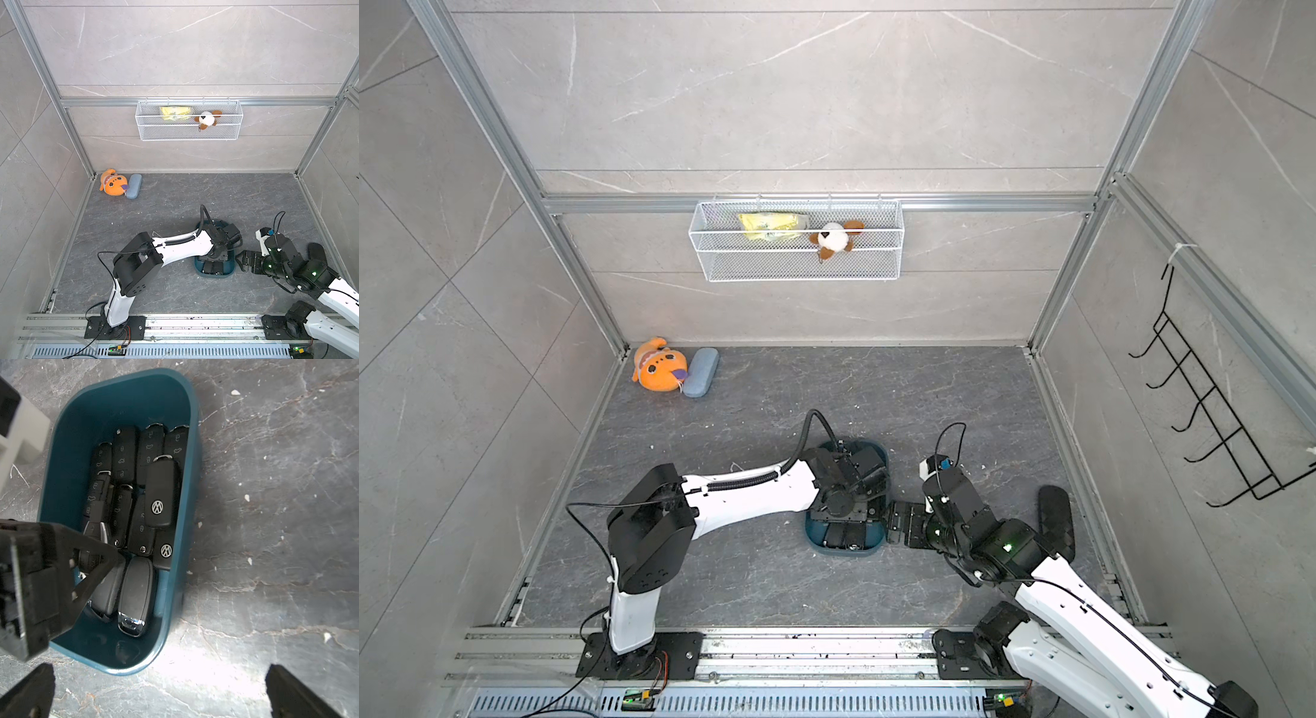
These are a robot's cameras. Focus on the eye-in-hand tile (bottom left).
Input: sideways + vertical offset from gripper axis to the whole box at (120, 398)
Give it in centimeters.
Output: left: 4.6 centimetres, up: 11.7 centimetres
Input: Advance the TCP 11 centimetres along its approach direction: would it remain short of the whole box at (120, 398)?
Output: yes
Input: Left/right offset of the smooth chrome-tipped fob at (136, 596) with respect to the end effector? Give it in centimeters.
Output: left: 3.0 centimetres
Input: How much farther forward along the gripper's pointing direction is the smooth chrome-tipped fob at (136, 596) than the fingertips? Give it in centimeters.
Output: 12.4 centimetres
